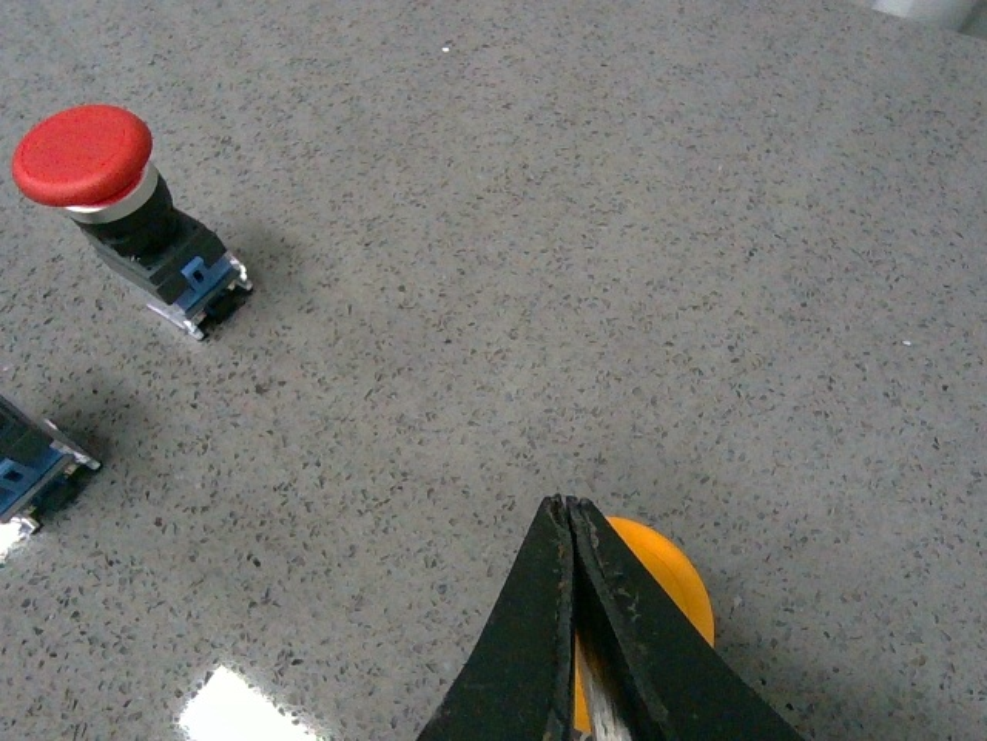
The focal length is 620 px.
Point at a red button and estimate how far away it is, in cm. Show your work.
Position in the image: (84, 158)
Edges: (14, 155), (148, 155)
Apparent size = 148 - 14 = 134 px
True size ≈ 3.5 cm
Distance from the camera = focal length * true size / apparent size = 620 * 3.5 / 134 = 16.2 cm
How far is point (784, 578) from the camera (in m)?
0.190
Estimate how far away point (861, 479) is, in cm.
20.4
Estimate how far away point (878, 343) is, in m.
0.228
